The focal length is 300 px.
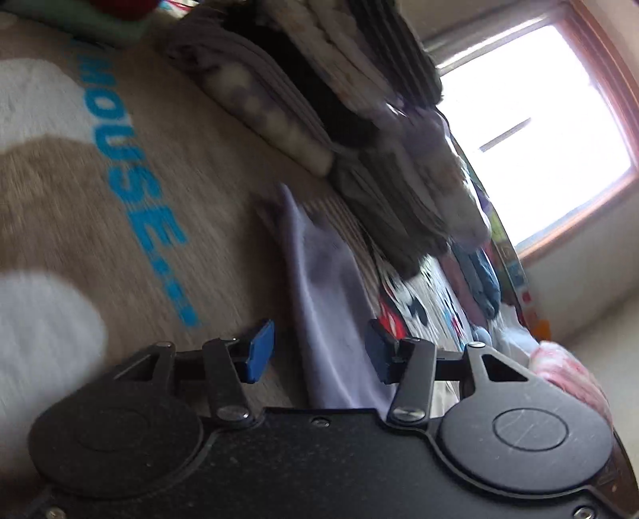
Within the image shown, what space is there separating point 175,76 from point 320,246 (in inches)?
7.86

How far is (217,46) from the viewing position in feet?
0.668

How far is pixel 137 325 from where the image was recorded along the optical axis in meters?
0.099

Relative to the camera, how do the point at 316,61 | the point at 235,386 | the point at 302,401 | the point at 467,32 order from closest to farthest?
the point at 235,386
the point at 302,401
the point at 316,61
the point at 467,32

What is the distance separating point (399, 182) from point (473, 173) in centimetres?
133.3

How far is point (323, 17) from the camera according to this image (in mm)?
212

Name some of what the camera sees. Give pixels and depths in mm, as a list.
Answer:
- bed (100, 208): 104 mm
- lilac sleeve (323, 279): 232 mm

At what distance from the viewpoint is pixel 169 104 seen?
179 millimetres

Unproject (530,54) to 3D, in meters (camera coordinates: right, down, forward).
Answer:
(1.341, -1.306, 1.216)

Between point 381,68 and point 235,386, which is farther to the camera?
point 381,68

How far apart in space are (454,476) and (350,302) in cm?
20.8

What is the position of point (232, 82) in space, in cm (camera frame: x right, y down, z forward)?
(-8.2, -16.2, 23.1)

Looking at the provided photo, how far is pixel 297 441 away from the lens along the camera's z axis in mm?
50

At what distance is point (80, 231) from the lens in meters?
0.092

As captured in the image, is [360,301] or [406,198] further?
[406,198]

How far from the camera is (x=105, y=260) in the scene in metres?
0.098

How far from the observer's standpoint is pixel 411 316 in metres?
0.410

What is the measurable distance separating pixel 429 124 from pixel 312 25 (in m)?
0.191
